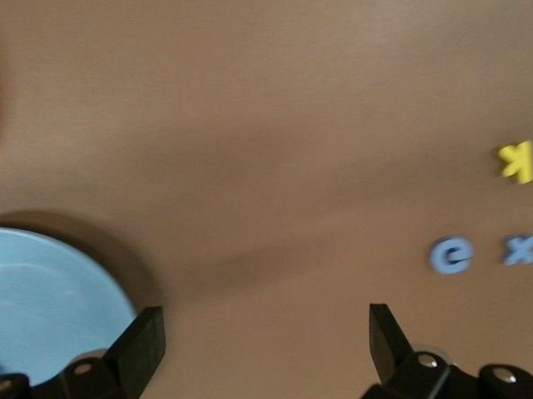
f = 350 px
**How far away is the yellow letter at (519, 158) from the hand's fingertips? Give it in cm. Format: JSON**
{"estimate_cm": 23.0}

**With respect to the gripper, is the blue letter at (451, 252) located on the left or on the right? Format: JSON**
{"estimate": "right"}

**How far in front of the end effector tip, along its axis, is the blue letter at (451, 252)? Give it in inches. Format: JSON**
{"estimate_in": 4.8}

